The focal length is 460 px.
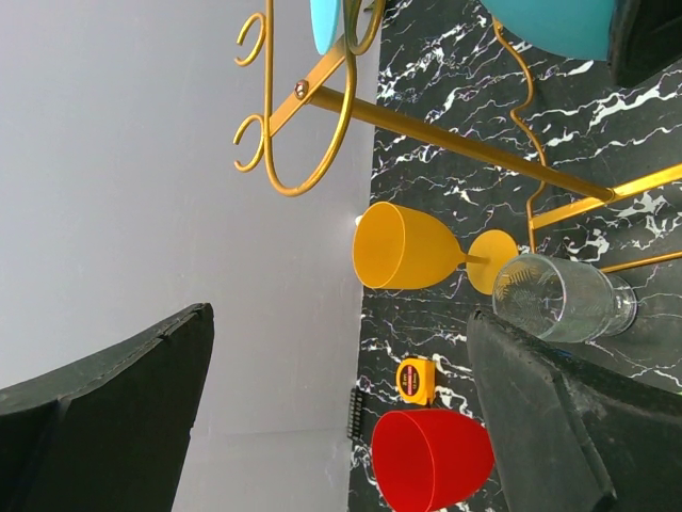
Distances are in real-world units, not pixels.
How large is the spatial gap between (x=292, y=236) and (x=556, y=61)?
16.10 inches

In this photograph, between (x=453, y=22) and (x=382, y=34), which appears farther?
(x=382, y=34)

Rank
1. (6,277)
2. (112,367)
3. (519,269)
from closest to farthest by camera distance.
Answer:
(112,367), (519,269), (6,277)

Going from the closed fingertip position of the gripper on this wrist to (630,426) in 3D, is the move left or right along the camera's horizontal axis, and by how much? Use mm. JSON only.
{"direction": "right", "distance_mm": 42}

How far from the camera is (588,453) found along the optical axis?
0.075m

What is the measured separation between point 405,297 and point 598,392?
0.576 metres

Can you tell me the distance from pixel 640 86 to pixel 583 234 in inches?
5.51

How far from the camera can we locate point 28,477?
0.207ft

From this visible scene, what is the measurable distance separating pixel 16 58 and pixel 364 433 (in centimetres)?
66.8

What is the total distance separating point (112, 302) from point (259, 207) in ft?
0.762

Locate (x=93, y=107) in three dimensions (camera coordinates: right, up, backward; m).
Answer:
(-0.306, 0.183, -0.569)

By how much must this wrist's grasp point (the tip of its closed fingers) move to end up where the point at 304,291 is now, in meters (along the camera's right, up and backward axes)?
(-0.055, -0.035, -0.552)

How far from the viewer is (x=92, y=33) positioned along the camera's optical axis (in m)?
0.571

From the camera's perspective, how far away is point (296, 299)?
0.693m

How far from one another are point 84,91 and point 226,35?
0.690 ft

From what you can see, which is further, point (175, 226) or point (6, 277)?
point (175, 226)

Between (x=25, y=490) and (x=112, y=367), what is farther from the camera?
(x=112, y=367)

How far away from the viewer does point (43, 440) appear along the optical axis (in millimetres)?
66

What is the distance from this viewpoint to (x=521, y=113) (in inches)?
20.35

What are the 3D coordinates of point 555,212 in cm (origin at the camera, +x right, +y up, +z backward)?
(20.8, 4.2, -44.2)

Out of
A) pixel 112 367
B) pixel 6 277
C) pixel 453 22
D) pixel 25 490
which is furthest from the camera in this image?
pixel 453 22

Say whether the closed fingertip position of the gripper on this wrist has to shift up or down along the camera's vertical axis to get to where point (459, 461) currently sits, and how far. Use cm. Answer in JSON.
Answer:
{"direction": "down", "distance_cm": 14.4}

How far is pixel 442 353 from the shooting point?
0.579 meters

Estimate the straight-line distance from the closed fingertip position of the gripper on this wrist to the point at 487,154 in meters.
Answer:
0.196

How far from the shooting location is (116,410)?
3.44 inches

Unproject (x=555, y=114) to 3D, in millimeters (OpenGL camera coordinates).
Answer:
(225, 148, -479)

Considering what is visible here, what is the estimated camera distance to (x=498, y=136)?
542 mm
